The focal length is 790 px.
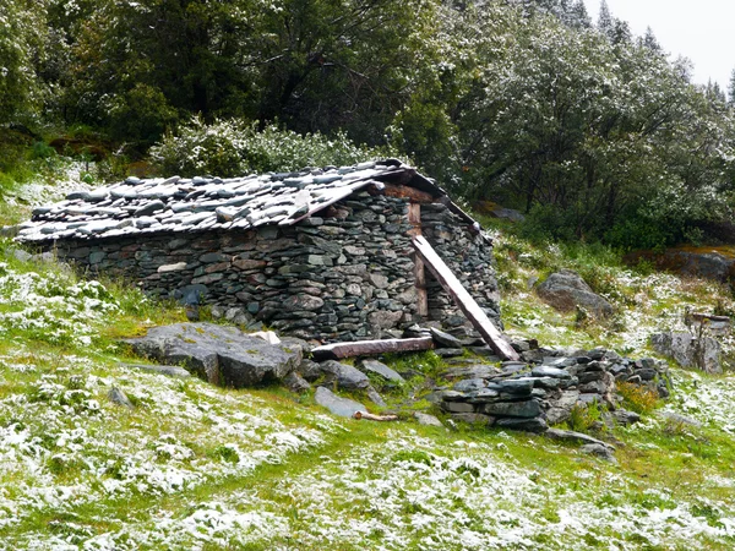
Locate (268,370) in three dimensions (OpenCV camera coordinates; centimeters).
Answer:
(-142, 137, 1135)

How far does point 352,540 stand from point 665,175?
32.1m

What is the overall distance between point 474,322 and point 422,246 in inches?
83.6

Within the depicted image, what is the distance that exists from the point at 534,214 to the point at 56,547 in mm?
31613

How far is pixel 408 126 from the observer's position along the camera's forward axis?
31.6 m

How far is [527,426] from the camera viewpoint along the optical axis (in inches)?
454

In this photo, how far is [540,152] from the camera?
37.6 m

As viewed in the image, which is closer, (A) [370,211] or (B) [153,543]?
(B) [153,543]

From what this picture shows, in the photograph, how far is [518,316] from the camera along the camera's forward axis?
23375 mm

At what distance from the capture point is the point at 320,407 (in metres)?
11.1

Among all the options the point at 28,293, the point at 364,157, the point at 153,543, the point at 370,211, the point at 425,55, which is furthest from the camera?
the point at 425,55

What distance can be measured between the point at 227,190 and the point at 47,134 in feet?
45.1

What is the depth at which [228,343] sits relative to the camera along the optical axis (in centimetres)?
1189

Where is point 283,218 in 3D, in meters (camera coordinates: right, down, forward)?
(-1.50, -1.02, 14.05)

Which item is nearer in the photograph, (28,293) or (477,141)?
(28,293)

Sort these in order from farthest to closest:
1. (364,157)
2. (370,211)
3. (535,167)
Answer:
1. (535,167)
2. (364,157)
3. (370,211)

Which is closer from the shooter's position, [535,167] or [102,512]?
[102,512]

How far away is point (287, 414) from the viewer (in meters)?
10.1

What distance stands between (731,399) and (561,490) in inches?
373

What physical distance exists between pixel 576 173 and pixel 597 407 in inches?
978

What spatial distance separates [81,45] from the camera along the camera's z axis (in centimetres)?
3075

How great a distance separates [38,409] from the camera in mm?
7867

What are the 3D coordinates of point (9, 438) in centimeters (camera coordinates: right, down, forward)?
(-327, 149, 719)
